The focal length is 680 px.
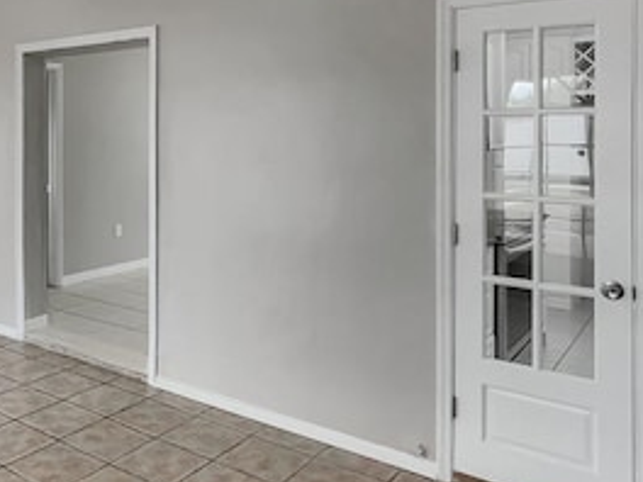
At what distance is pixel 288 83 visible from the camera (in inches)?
130

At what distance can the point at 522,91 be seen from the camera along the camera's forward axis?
9.62 ft

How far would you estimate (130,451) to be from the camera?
3142 millimetres

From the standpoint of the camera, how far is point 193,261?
3.71m

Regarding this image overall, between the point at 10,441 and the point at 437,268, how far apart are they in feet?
6.85

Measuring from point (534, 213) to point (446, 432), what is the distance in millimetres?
981

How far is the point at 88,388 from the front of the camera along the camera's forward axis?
3.82 metres

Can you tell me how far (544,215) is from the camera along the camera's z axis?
116 inches

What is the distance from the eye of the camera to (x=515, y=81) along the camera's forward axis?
2942 mm

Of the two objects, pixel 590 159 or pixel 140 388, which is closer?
pixel 590 159

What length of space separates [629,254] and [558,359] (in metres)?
0.48

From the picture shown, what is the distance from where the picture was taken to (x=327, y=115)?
3.23 meters

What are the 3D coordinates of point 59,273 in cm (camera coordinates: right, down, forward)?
(-242, 32, 603)

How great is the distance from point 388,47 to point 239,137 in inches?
34.2

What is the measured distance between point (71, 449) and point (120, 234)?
3895 millimetres

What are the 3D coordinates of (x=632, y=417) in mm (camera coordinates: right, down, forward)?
(1041, 602, 2905)

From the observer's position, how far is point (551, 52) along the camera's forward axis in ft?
9.42

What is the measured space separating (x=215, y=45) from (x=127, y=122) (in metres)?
3.51

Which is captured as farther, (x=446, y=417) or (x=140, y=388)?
(x=140, y=388)

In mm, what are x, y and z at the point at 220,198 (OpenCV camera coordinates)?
(-544, -228, 3583)
